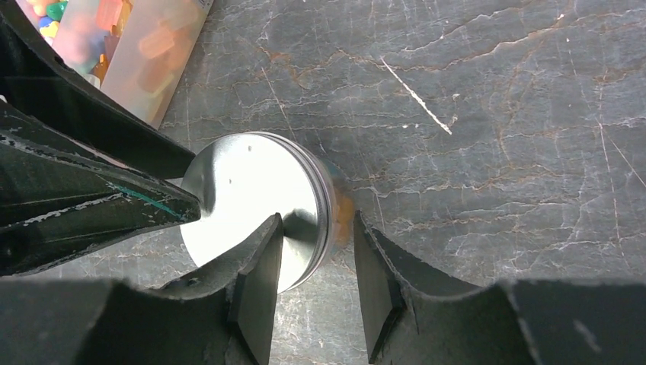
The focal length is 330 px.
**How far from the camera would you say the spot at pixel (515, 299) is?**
3.2 cm.

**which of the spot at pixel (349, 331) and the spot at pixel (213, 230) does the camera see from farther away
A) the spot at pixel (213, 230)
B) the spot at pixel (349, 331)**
B

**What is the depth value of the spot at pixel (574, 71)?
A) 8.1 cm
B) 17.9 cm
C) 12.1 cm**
B

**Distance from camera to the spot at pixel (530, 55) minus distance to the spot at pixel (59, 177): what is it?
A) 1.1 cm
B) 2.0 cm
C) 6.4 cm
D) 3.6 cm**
C

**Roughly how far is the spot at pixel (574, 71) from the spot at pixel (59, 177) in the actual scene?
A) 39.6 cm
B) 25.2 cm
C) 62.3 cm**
B

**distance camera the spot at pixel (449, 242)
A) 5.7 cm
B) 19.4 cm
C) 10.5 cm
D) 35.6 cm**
B

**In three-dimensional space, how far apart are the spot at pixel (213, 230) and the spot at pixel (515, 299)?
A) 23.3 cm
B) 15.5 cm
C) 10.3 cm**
B

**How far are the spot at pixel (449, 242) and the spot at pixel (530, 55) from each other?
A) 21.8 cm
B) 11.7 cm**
B

